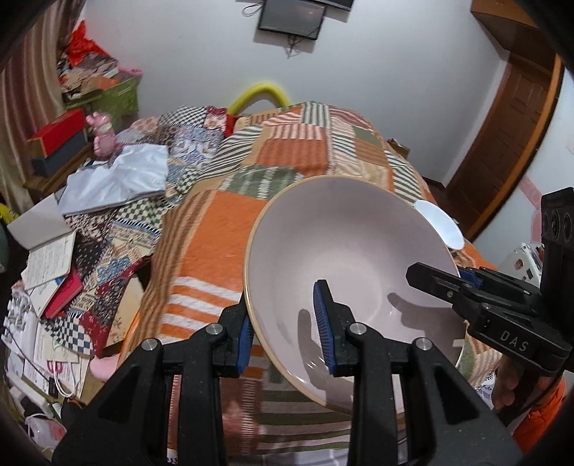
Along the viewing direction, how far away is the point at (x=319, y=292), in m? About 0.103 m
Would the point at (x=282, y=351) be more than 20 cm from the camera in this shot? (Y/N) N
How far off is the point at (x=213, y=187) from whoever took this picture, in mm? About 374 mm
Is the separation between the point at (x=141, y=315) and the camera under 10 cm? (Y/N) N
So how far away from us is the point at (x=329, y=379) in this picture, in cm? About 8.9 cm
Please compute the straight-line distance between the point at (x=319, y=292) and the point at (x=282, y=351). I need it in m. About 0.034 m
